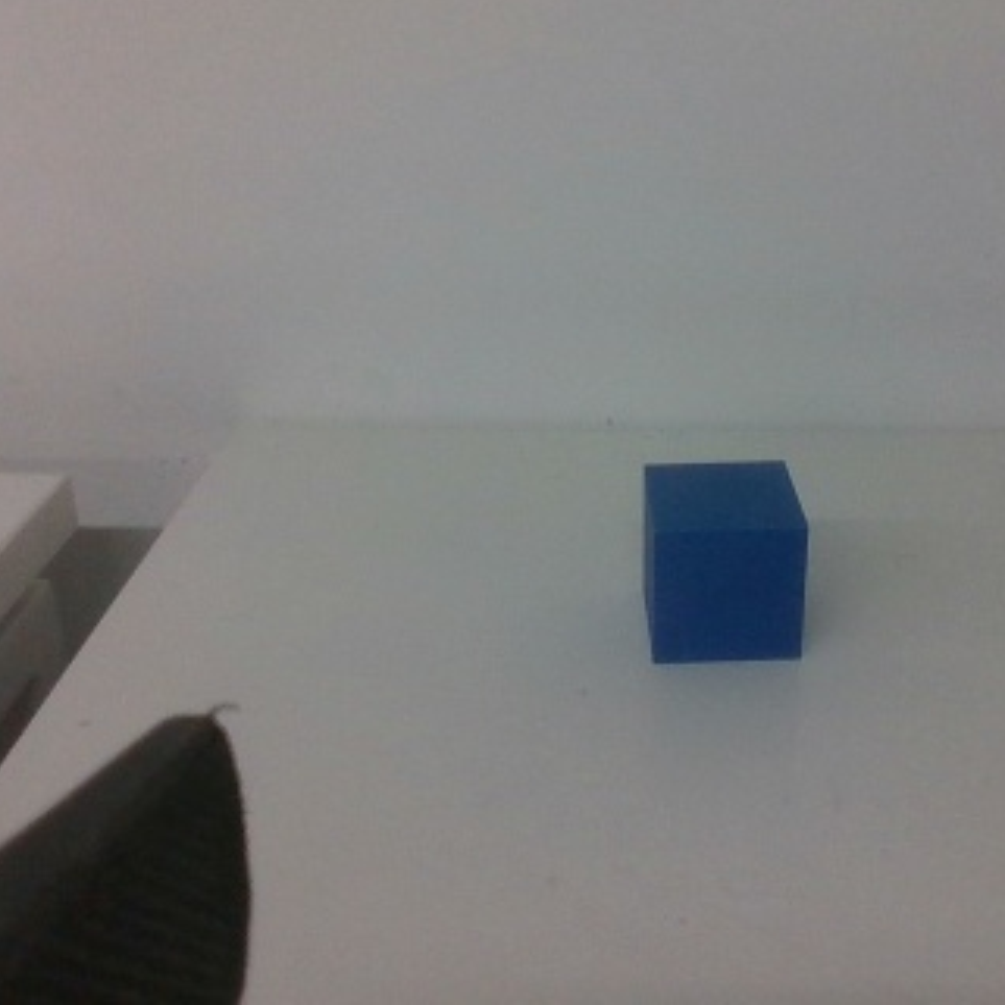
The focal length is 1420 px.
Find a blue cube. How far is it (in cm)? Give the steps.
Location: (724, 515)
Edge pixels: (726, 464), (726, 659)
Size in pixels = 659 - 464 = 195 px
Real size ≈ 6.5 cm
Depth = focal length · real size / size in pixels = 1420 · 6.5 / 195 = 47.3 cm
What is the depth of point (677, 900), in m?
0.372
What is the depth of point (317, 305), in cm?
61.6
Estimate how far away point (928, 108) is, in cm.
57.4
